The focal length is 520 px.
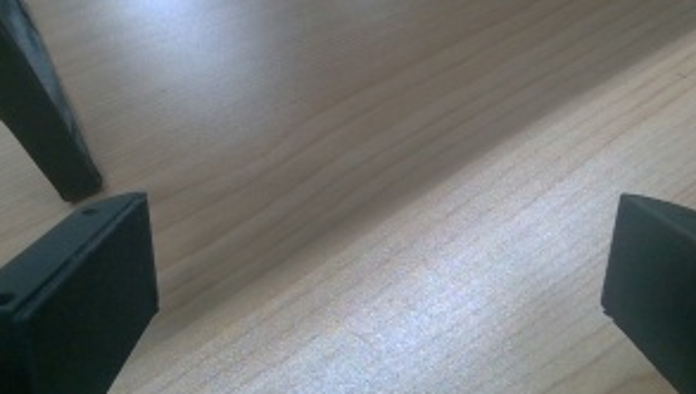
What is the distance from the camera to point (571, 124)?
0.590 ft

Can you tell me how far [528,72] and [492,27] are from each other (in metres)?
0.032

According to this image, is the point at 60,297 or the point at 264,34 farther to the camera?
the point at 264,34

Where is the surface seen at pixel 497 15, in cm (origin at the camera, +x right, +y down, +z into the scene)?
(6.5, -7.9, 22.4)

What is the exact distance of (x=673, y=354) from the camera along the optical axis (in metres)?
0.082

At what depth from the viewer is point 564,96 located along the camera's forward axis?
0.620 ft

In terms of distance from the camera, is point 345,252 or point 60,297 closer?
point 60,297

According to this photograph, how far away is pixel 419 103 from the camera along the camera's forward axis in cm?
19.1

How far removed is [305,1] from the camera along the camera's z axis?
24.0 centimetres

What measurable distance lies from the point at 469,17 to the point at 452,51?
0.99 inches

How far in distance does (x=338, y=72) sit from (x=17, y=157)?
0.126 metres

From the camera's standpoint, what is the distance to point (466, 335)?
135mm

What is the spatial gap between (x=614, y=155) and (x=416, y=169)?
0.211ft

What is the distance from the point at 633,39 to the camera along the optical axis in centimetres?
20.8

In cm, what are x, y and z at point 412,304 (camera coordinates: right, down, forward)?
(1.7, 2.9, 14.1)

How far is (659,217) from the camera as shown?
0.278 ft

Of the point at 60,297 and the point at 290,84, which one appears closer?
the point at 60,297

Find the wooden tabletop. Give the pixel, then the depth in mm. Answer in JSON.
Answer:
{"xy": [402, 112], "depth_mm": 189}
